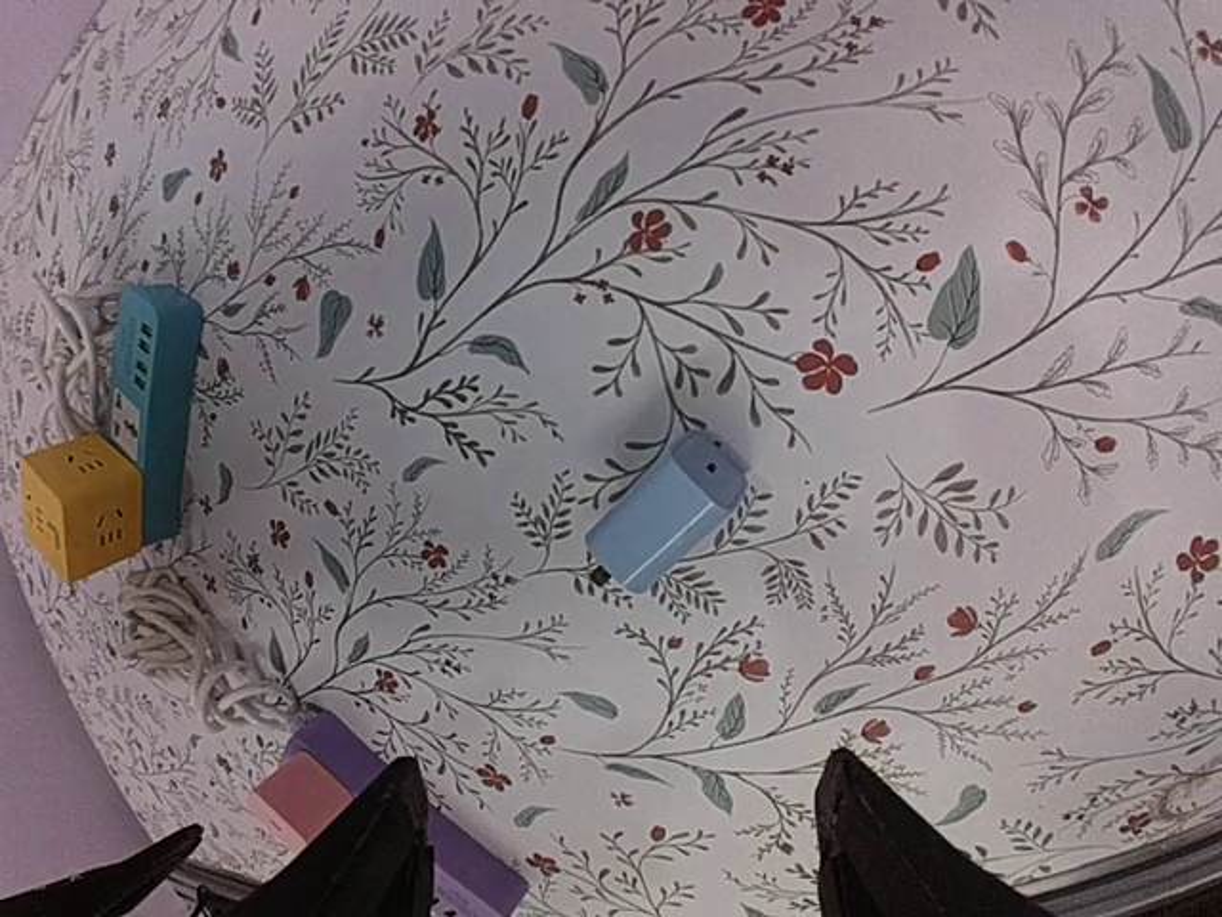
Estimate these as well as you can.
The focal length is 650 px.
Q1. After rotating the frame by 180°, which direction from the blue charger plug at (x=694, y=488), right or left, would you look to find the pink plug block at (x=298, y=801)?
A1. Right.

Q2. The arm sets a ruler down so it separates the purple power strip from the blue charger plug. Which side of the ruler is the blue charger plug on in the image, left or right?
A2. Right.

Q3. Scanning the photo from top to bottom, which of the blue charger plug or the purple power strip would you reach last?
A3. The purple power strip.

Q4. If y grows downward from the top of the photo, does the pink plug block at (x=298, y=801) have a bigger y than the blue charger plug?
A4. Yes.

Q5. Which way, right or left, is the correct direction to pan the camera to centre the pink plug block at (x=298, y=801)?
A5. Left.

